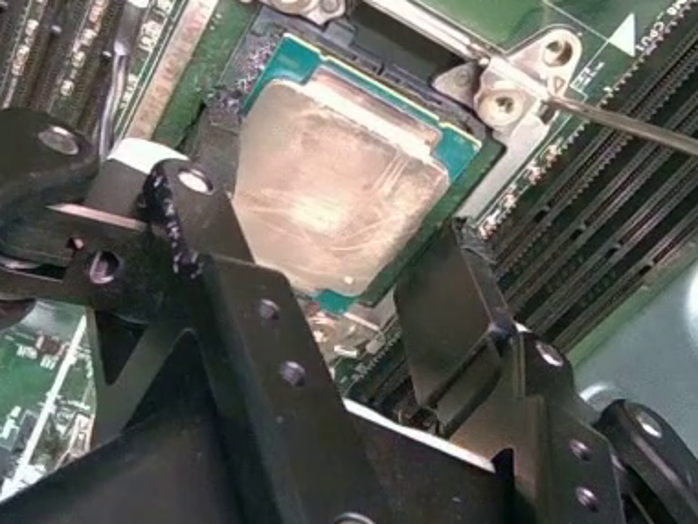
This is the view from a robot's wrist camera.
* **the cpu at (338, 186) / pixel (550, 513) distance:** 8.1 cm
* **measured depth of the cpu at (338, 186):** 14.7 cm
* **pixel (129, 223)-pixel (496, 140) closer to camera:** pixel (129, 223)
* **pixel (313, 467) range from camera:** 6.8 cm
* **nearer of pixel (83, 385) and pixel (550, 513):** pixel (550, 513)
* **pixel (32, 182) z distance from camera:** 8.9 cm
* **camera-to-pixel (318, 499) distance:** 6.5 cm
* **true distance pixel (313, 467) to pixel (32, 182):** 5.1 cm
